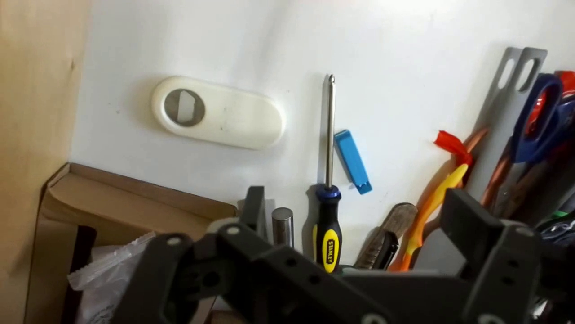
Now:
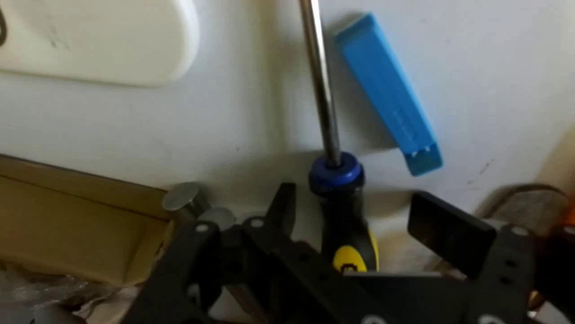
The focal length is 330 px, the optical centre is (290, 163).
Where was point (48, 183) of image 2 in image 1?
[165, 198]
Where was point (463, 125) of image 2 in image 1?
[378, 175]
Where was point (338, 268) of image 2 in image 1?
[326, 242]
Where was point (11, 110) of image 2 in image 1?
[167, 155]
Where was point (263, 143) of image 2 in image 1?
[294, 179]
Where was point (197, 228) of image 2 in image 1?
on the gripper
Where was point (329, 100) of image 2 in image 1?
[330, 161]
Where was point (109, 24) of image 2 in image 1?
[251, 124]
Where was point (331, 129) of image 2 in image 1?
[330, 172]
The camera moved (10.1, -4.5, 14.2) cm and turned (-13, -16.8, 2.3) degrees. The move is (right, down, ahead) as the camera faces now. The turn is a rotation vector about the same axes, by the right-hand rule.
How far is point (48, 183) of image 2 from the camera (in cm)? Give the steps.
In image 1: (165, 198)
Lens distortion: small
Corrected for the turn = (165, 198) rotated by (13, 16.8, -2.3) degrees = (267, 125)
Shift in x = 267 - 48 = 219 px
Pixels from centre = 267 - 290 = -23 px
Depth = (focal length * move right - pixels from centre * move ahead) / shift = (330 * 10.1 - (-23) * 14.2) / 219 = (3333 - (-326.6)) / 219 = 3659.6 / 219 = 16.7 cm
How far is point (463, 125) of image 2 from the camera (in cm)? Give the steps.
In image 1: (378, 175)
Lens distortion: small
Corrected for the turn = (378, 175) rotated by (13, 16.8, -2.3) degrees = (497, 89)
Shift in y = 89 - 125 = -36 px
Pixels from centre = 89 - 163 = -74 px
Depth = (focal length * move down - pixels from centre * move ahead) / shift = (330 * (-4.5) - (-74) * 14.2) / (-36) = (-1485 - (-1050.8)) / (-36) = -434.2 / (-36) = 12.1 cm
